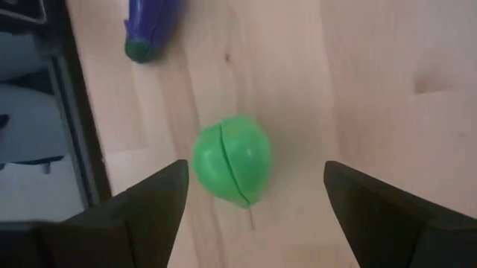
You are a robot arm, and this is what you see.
Measured against the claw, the green ball at x=232, y=148 lies left.
